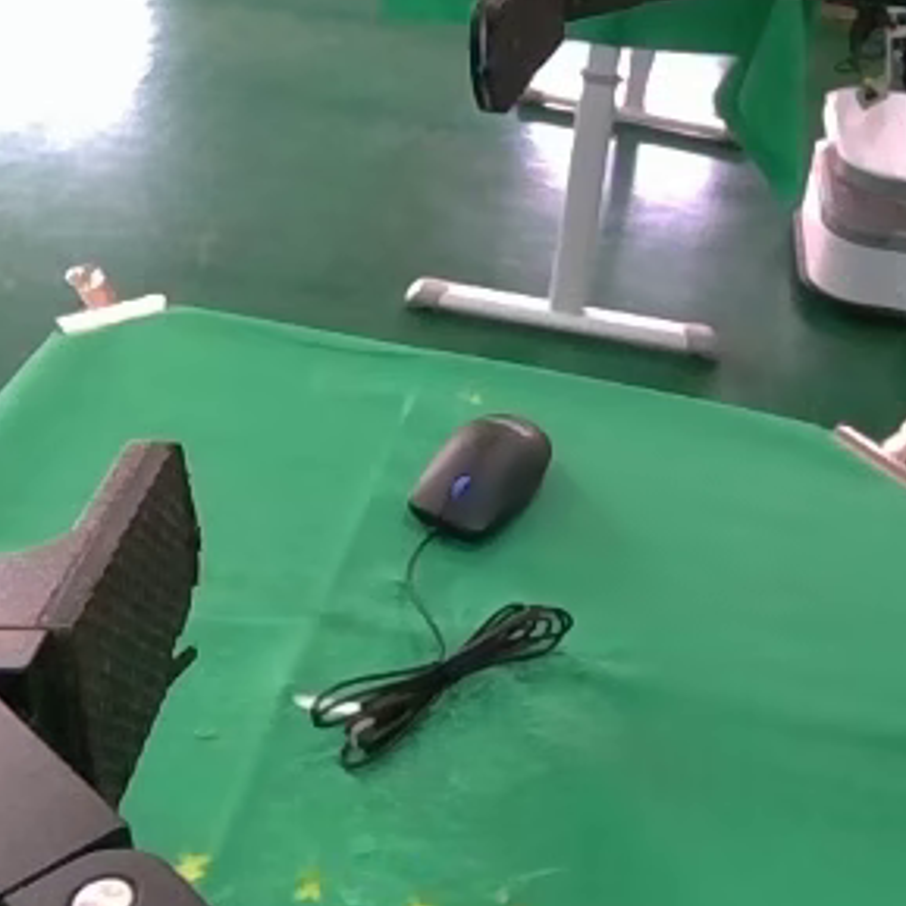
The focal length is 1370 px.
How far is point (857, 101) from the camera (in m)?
2.533
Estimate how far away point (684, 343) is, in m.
2.355
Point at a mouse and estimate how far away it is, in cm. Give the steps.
Location: (484, 471)
Edge pixels: (431, 531), (535, 427)
Apparent size = sqrt((535 - 431)^2 + (531 - 427)^2) = 147 px
Physical size: about 9.2 cm
Distance = focal length * physical size / apparent size = 1370 * 9.2 / 147 = 85.7 cm
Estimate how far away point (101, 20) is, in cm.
324.6
